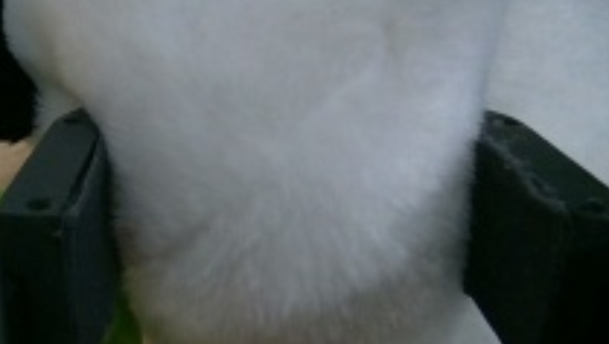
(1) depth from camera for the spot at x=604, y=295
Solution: Roughly 3 inches.
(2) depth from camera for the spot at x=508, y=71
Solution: Roughly 4 inches.
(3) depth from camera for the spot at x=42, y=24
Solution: Roughly 4 inches.
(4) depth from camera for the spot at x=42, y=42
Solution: Roughly 4 inches.
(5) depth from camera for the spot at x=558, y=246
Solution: Roughly 3 inches.
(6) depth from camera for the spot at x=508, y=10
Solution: Roughly 4 inches.
